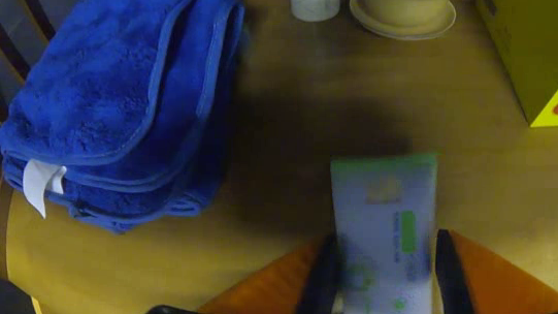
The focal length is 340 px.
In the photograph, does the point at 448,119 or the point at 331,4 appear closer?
the point at 448,119

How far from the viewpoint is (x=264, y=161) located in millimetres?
213

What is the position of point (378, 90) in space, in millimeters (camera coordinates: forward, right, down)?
(225, 68, -53)

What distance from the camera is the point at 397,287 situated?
0.437 feet

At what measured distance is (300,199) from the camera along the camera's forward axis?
0.196 meters

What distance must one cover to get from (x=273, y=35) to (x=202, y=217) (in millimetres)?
178

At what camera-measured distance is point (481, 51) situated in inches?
8.88

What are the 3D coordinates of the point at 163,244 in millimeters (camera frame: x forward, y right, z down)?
(196, -75, 62)

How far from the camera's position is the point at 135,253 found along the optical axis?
19.5cm

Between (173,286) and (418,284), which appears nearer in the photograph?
(418,284)

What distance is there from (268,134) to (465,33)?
0.637 ft

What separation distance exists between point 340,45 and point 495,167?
160 mm

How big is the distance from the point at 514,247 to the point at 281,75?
20.7cm

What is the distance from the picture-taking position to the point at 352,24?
0.264 metres

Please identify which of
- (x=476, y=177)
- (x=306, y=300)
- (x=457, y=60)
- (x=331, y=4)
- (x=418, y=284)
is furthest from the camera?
(x=331, y=4)

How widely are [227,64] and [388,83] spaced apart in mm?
114

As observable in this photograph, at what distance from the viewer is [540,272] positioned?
142mm

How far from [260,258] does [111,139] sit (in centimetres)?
10.8

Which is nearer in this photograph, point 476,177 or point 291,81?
point 476,177

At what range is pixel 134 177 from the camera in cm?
17.0

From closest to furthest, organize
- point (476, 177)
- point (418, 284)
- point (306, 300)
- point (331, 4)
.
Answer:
1. point (306, 300)
2. point (418, 284)
3. point (476, 177)
4. point (331, 4)

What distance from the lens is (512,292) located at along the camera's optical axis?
8.0 centimetres

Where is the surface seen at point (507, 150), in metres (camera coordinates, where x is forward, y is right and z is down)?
(0.183, 0.146, -0.001)
